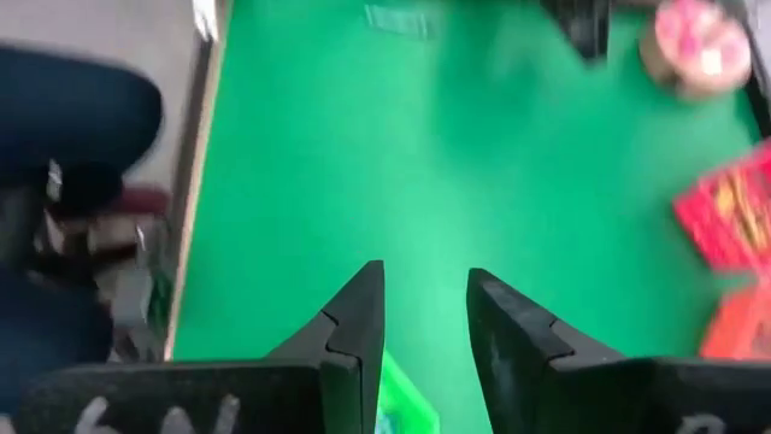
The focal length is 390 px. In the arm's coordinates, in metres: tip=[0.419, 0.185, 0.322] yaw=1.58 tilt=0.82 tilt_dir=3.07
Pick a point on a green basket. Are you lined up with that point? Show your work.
Green basket: at (402, 403)
Going straight down, the gripper lands at: (372, 372)
Offset right in the picture ≈ 0.025 m
Offset up in the picture ≈ -0.026 m
Picture right, in the arm's axes = (cos(yaw), sin(yaw)) = (cos(1.58), sin(1.58)) = (-0.009, 1.000)
Picture up, in the arm's axes = (-sin(yaw), cos(yaw)) = (-1.000, -0.009)
Move = offset right × picture right + offset up × picture up = 0.025 × (-0.009, 1.000) + (-0.026) × (-1.000, -0.009) = (0.026, 0.025) m
Goal = tip + move = (0.419, 0.185) + (0.026, 0.025) = (0.445, 0.210) m
Length of the move = √(0.026² + 0.025²) = 0.036 m
Lined up (within 0.02 m)? 0.036 ≥ 0.02, so no
